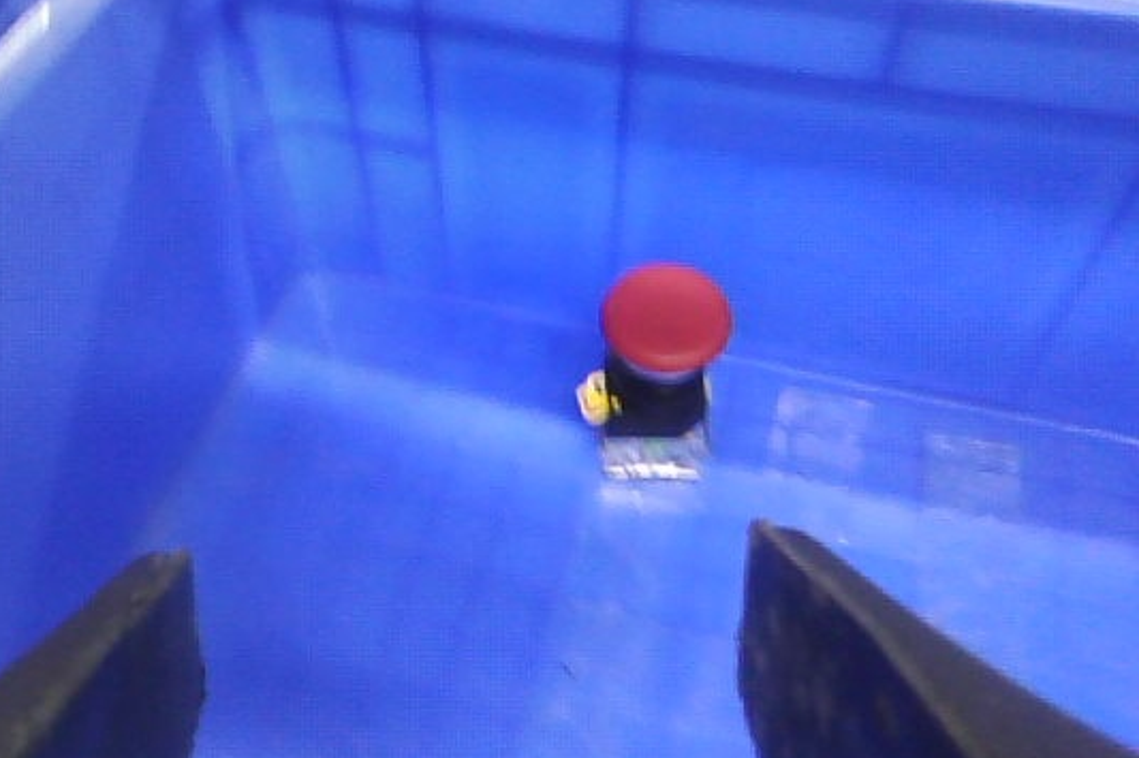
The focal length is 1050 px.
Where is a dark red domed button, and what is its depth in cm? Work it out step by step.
Pixel: (665, 312)
Edge pixels: (601, 318), (731, 318)
Size in pixels = 731 - 601 = 130 px
True size ≈ 3.8 cm
Depth = focal length × true size / size in pixels = 1050 × 3.8 / 130 = 30.7 cm
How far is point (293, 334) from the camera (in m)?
0.409
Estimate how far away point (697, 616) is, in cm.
32.9
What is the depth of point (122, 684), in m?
0.093
